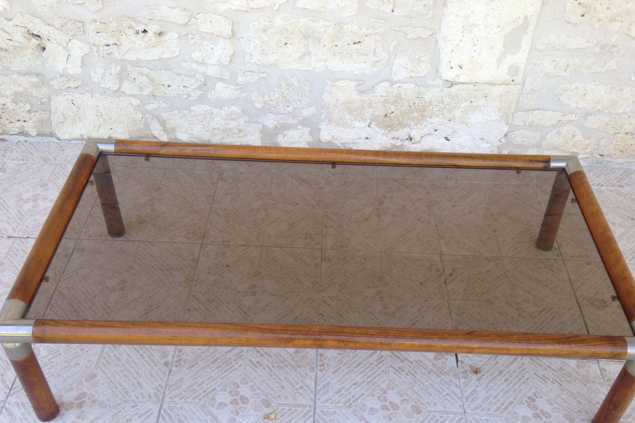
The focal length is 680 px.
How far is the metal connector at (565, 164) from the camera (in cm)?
177.5
